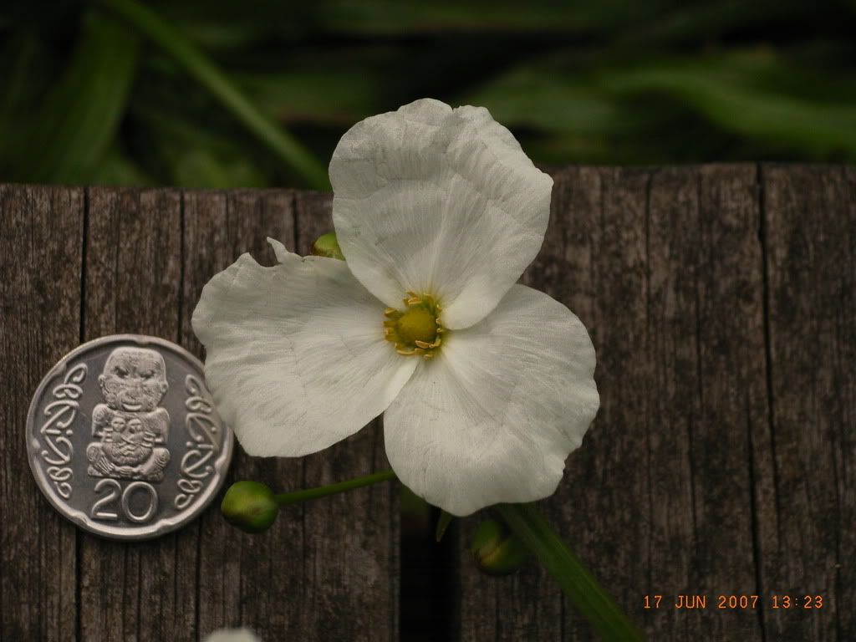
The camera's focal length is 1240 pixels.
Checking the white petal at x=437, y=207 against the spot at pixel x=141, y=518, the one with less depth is the white petal at x=437, y=207.
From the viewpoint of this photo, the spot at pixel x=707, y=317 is 149mm away.
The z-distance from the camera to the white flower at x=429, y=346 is 123mm.
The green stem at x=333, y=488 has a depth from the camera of 125mm.
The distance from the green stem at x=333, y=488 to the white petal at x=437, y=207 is 30mm.
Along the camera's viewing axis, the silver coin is 141mm out.
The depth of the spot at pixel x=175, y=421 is 142mm.
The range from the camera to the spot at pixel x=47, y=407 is 141mm.
